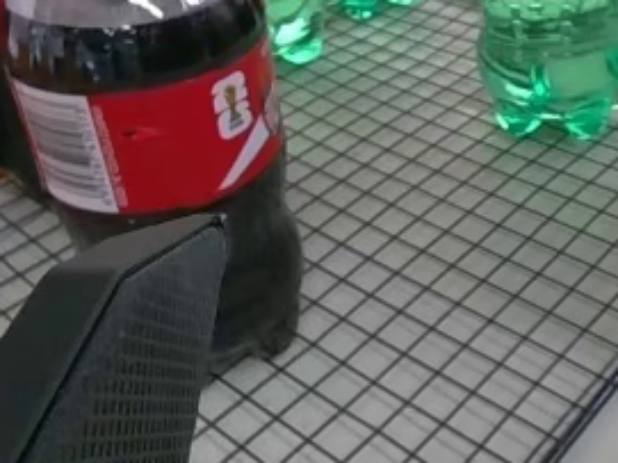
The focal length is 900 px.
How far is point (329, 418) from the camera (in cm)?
24.1
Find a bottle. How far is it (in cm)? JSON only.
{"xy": [140, 62], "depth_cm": 19.5}
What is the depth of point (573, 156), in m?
0.340
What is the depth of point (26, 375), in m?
0.066
